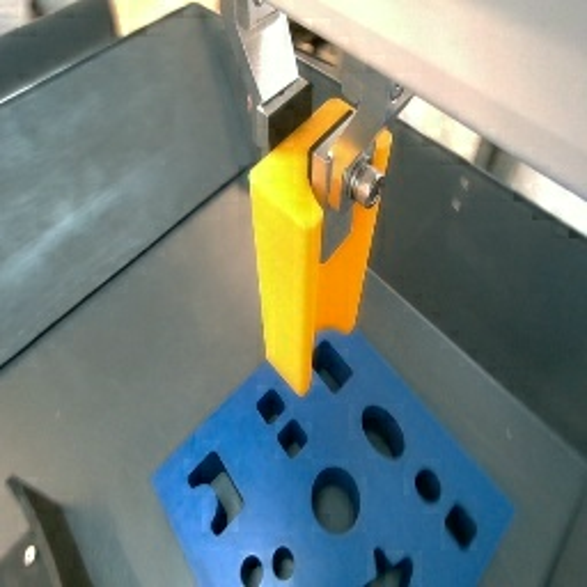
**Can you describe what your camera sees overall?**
Two yellow-orange gripper fingers on metal linkages reach down into a dark grey, walled area. Below them lies a flat blue board with cutouts of various shapes, including round and square holes. A dark bracket-like piece with a shiny fastener is at the lower left.

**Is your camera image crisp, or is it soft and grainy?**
It is a bit soft and grainy, though the main shapes are still clear.

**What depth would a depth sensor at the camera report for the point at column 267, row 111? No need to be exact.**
12 cm, roughly.

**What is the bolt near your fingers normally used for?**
Fastening parts together

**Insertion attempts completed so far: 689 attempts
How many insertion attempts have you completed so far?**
689 attempts

